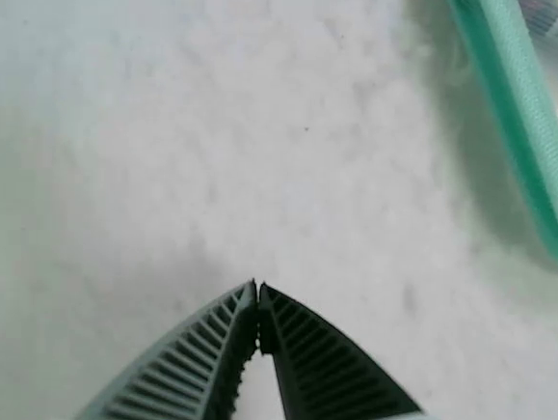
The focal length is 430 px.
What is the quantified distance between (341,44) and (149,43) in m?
0.081

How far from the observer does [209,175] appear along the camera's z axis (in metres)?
0.175

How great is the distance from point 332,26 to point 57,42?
0.119 meters

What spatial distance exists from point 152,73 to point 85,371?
4.75 inches

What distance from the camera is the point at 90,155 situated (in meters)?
0.179

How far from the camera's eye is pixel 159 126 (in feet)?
0.586

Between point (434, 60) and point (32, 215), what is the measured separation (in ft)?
0.573

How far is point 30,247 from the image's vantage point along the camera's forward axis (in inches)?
6.86

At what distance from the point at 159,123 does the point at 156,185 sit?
0.026 meters

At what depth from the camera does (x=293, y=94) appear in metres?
0.180

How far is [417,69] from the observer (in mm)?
179

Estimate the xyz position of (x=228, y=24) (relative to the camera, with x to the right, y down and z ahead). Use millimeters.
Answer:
(-21, -79, 187)

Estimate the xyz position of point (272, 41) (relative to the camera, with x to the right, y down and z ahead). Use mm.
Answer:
(-3, -71, 184)

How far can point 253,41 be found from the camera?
0.606 ft

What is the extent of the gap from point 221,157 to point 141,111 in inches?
1.54

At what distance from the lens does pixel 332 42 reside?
18.3 centimetres

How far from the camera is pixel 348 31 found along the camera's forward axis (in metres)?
0.184

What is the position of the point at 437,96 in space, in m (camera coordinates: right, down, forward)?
(0.064, -0.046, 0.177)
